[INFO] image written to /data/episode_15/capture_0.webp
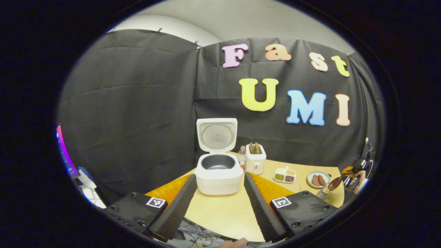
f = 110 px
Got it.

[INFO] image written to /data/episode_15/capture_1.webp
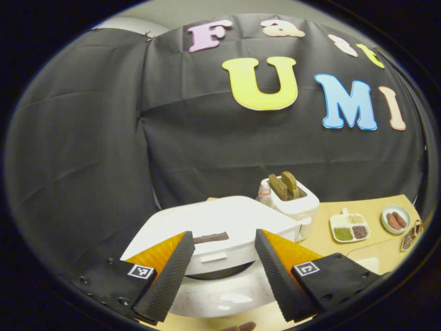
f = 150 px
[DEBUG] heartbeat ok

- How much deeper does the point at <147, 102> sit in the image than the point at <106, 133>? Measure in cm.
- About 15.2 centimetres.
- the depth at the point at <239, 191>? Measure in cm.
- About 66.8 centimetres.
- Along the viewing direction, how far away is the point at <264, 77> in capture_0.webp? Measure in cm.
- About 92.3 centimetres.
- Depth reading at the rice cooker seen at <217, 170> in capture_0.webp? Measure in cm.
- About 55.0 centimetres.
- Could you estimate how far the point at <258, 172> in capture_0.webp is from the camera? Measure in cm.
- About 73.6 centimetres.
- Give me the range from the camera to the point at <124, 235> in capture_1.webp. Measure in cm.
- About 56.1 centimetres.
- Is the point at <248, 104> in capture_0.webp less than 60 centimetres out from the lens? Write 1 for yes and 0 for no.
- 0
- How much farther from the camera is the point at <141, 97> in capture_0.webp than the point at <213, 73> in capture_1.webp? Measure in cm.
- 21.7 centimetres.
